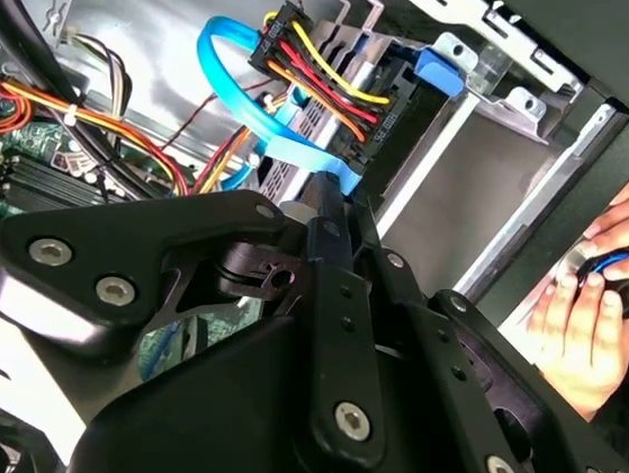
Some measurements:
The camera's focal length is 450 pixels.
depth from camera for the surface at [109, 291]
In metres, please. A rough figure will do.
0.07 metres

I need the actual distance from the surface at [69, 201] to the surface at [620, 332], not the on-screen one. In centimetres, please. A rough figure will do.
45 centimetres

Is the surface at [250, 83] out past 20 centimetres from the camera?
yes

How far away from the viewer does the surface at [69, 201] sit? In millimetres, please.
292 millimetres

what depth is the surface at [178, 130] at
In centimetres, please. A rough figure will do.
30 centimetres

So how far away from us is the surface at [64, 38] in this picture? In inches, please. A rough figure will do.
9 inches

